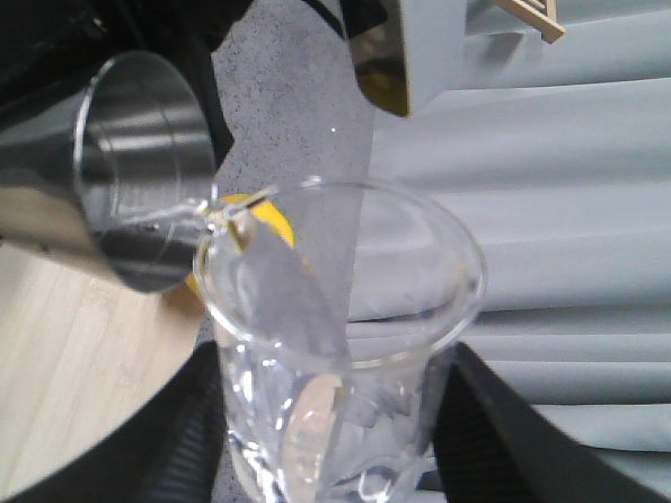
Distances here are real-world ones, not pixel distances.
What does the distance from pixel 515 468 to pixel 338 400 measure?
3.0 centimetres

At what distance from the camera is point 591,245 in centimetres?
63.4

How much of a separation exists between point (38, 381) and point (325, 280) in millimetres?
192

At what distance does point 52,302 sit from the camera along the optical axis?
0.261 metres

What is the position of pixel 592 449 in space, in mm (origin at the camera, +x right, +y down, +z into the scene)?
(246, 189, 538)

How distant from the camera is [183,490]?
3.33 inches

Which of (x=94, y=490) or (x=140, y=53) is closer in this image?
(x=94, y=490)

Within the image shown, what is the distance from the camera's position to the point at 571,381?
22.39 inches

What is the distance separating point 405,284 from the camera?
12.7cm

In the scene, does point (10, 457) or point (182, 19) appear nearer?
point (182, 19)

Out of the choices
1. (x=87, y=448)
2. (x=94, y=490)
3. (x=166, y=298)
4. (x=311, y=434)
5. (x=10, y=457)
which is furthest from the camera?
(x=166, y=298)

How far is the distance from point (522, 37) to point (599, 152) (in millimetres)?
224

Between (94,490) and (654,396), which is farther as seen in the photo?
(654,396)

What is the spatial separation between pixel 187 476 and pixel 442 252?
6.6 cm

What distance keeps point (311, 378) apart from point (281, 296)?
3.5 cm

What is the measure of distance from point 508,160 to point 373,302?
66.4 cm

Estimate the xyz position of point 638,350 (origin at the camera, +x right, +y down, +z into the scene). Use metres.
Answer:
(0.305, 0.099, 0.562)

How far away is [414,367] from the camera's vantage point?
0.095m

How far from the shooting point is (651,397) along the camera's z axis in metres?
0.549

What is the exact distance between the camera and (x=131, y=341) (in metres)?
0.309

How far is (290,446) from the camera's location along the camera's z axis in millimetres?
102

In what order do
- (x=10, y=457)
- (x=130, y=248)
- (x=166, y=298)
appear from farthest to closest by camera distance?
(x=166, y=298)
(x=10, y=457)
(x=130, y=248)

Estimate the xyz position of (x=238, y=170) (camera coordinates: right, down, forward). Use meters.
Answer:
(-0.081, -0.068, 0.461)
